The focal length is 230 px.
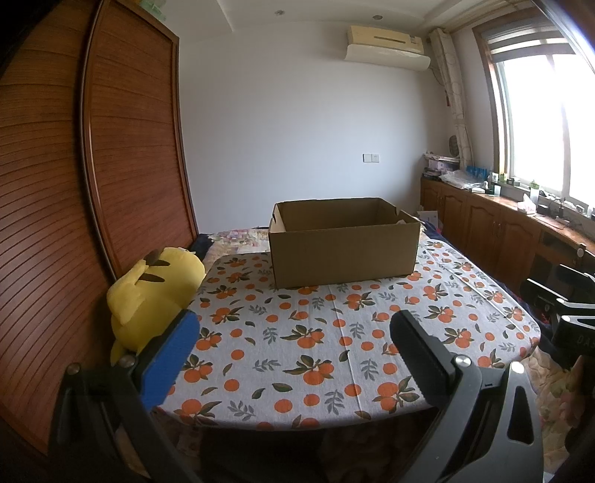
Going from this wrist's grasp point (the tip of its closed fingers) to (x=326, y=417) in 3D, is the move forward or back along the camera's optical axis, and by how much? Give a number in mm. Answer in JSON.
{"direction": "forward", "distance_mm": 73}

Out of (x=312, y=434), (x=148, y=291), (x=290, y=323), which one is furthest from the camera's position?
(x=148, y=291)

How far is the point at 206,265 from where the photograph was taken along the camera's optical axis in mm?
992

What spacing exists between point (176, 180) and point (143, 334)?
88.4 centimetres

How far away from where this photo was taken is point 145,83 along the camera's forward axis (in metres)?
0.658

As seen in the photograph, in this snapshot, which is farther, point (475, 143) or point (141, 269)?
point (475, 143)

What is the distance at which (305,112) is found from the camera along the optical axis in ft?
6.170

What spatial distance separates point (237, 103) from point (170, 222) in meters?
1.481

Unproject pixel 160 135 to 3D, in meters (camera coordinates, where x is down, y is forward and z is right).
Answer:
(-0.552, 0.884, -0.666)

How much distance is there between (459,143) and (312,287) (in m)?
2.228

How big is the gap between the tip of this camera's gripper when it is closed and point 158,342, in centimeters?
7.9

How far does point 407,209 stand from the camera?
7.463ft

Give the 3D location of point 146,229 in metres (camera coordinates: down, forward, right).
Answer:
(-0.070, 0.799, -0.619)

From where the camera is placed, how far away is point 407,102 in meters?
1.800

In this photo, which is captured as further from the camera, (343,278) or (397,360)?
(343,278)

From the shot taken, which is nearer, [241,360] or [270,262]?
[241,360]

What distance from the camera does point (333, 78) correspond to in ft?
5.682

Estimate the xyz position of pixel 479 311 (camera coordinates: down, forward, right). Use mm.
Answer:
(122, 312, 344)

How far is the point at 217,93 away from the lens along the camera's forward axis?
1.757m

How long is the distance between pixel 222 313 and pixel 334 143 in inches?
79.61

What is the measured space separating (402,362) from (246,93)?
2.303 m

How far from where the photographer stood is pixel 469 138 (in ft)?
5.037

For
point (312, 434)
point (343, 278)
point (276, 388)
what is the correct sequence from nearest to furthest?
point (312, 434)
point (276, 388)
point (343, 278)

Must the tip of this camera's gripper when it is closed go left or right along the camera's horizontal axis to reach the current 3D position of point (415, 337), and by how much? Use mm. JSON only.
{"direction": "right", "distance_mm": 49}

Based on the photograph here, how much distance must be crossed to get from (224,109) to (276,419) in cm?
232.6

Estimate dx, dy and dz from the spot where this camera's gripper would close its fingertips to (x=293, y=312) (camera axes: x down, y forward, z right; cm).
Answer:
(8.1, 26.0, -0.4)

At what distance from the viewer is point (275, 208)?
1.857 ft
